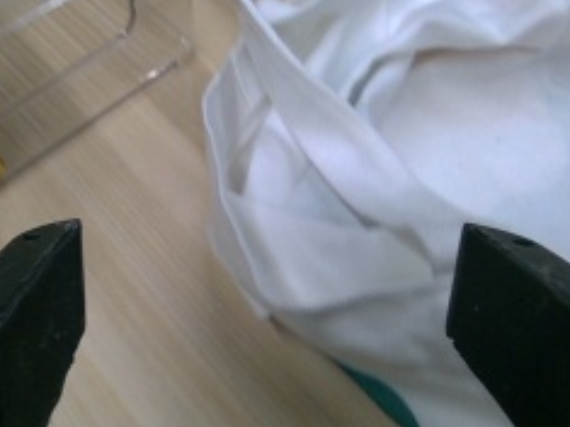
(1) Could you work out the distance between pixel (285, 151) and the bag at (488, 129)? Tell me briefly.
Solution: Close to 10.0 cm.
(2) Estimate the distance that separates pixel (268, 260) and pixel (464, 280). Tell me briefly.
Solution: Approximately 8.0 cm.
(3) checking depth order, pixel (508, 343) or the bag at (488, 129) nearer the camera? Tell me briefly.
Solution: I'd say pixel (508, 343).
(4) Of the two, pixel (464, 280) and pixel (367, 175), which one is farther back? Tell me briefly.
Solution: Pixel (367, 175) is further.
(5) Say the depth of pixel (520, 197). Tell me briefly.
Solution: Roughly 22.8 cm.
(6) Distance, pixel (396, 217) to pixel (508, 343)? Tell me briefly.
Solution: About 8.0 cm apart.
